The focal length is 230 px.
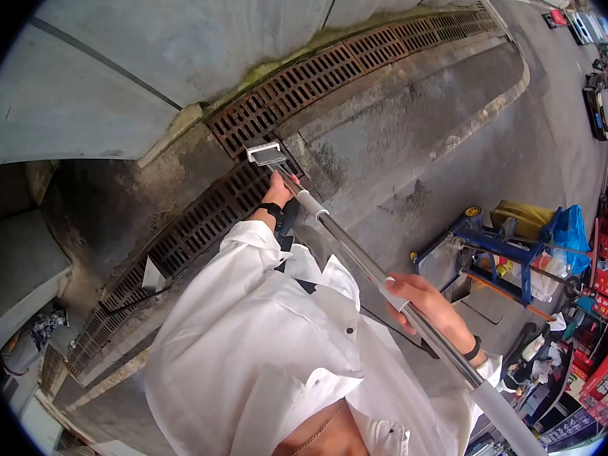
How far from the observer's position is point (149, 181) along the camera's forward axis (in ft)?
4.605

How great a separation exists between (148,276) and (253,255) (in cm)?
173.3

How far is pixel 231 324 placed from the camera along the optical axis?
233 mm

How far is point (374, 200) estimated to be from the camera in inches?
66.58

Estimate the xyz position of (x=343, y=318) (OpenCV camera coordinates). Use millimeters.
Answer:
(69, 162, 388)

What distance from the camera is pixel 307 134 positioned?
1504 millimetres

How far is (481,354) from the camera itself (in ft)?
0.907

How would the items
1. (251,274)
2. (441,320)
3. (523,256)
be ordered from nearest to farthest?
(441,320) → (251,274) → (523,256)

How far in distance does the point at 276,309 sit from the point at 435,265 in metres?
1.931

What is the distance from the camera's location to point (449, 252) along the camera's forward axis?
176.6cm

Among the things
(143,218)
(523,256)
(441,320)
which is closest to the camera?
(441,320)

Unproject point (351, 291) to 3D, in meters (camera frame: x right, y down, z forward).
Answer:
(0.126, 0.169, 0.593)

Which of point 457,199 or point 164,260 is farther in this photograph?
point 457,199

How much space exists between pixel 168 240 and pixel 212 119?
96.6 centimetres

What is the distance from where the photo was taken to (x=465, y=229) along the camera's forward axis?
1675 mm

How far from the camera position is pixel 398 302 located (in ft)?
0.989

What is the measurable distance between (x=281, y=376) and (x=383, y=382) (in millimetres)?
180

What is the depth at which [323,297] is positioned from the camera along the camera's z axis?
42.5cm

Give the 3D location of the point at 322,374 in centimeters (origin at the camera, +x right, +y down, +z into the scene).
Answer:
(1.5, 12.9, 17.6)

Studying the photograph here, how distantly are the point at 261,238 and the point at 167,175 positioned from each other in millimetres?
1358

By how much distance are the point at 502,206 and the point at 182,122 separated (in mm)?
2635

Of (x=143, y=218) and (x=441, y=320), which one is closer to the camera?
(x=441, y=320)

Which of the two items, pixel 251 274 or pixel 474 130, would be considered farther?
pixel 474 130
